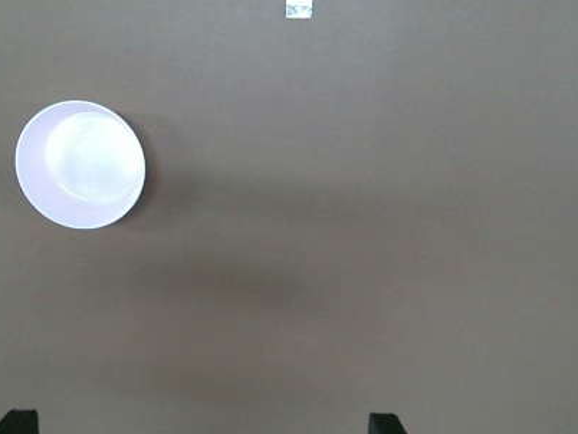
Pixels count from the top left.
- Need depth of the surface at (240, 132) from the camera. Answer in cm.
- About 54.7 cm
- How much distance separates the camera from the surface at (141, 109), in cm?
- About 53.4 cm
- Tell me the distance from the viewpoint to the surface at (447, 256). Answer in cm.
- About 60.1 cm
- Where along the depth axis is the surface at (117, 283), counting from the camera, in cm?
- About 58.3 cm
- Range to the surface at (199, 349), in cm?
- About 61.1 cm
